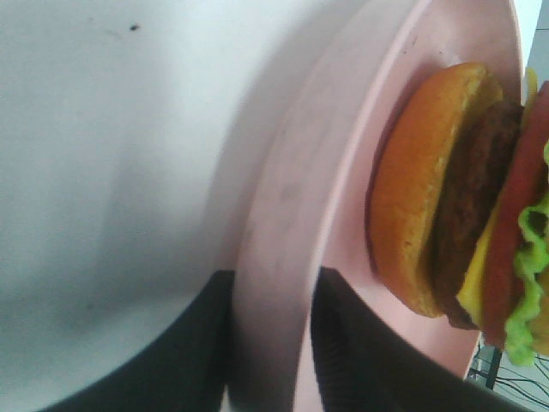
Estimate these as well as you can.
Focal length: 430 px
[request] is the surface at (x=427, y=150) closer than 20 centimetres to the camera
Return a boolean.
[reply] true
[request] is the surface at (x=260, y=46) closer than 30 centimetres to the camera
Return a boolean.
[reply] true
[request] is the surface at (x=264, y=196) closer than 5 centimetres to the camera
Return a boolean.
[reply] false
[request] is the surface at (x=372, y=216) closer than 27 centimetres to the camera
Return a boolean.
[reply] true
[request] is the surface at (x=383, y=231) closer than 10 centimetres to the camera
Return a boolean.
[reply] false
[request] is the surface at (x=99, y=102) closer than 4 centimetres to the camera
Return a boolean.
[reply] false
[request] The surface at (x=380, y=245) is how far from the camera?
[reply] 15.7 centimetres
